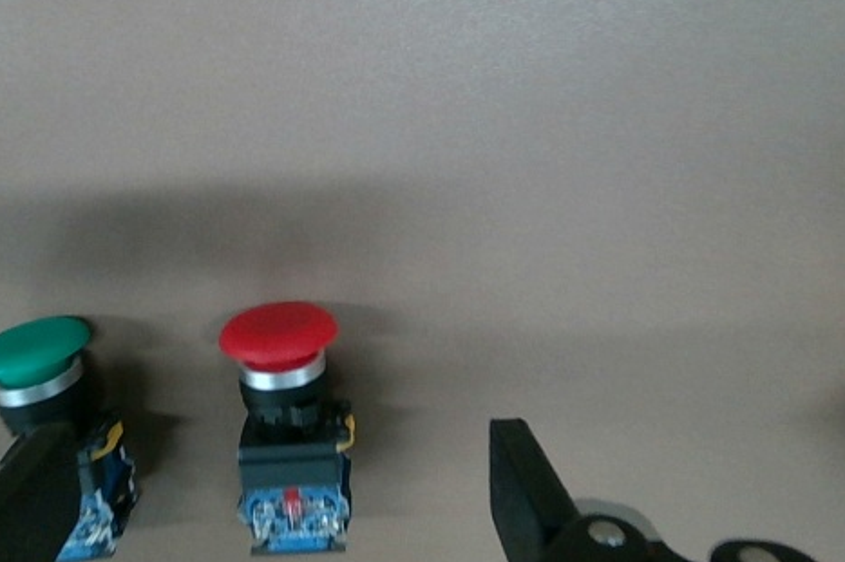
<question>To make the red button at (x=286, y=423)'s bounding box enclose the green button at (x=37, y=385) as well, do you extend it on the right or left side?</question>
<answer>Left</answer>
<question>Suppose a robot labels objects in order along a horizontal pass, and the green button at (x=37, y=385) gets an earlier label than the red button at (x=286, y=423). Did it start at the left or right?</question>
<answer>Left</answer>
